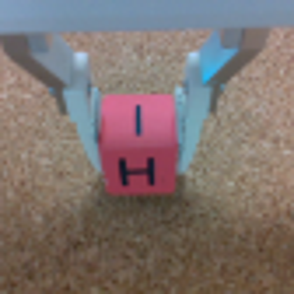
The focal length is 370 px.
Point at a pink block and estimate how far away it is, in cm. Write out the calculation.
Location: (138, 138)
Edges: (99, 145), (176, 145)
Size in the image = 176 - 99 = 77 px
True size ≈ 3.5 cm
Distance = focal length · true size / size in the image = 370 · 3.5 / 77 = 16.8 cm
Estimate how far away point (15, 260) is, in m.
0.175
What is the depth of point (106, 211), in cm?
19.2
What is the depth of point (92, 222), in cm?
18.8
